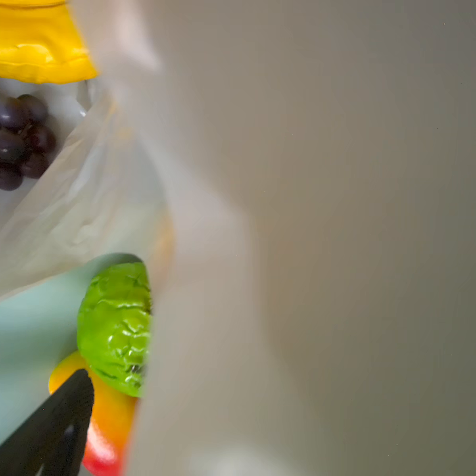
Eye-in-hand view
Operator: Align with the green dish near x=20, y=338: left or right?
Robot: Left.
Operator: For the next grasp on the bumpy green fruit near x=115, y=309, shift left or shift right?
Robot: Left.
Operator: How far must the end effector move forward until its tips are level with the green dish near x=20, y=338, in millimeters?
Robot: About 55mm.
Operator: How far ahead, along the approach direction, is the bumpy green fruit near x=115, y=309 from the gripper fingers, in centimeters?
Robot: About 4.4cm.
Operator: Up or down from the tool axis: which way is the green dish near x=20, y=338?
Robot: Down.
